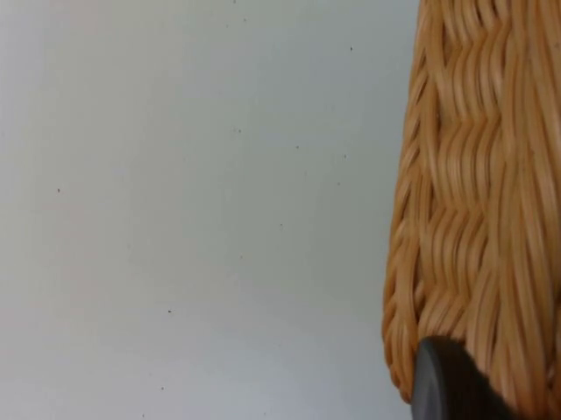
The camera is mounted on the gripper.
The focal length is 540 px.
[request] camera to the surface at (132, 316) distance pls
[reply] Approximately 23.7 cm.
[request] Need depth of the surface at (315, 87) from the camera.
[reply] Approximately 28.5 cm.
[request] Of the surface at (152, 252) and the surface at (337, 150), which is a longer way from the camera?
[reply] The surface at (337, 150).
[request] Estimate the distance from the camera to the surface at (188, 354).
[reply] Approximately 24.7 cm.
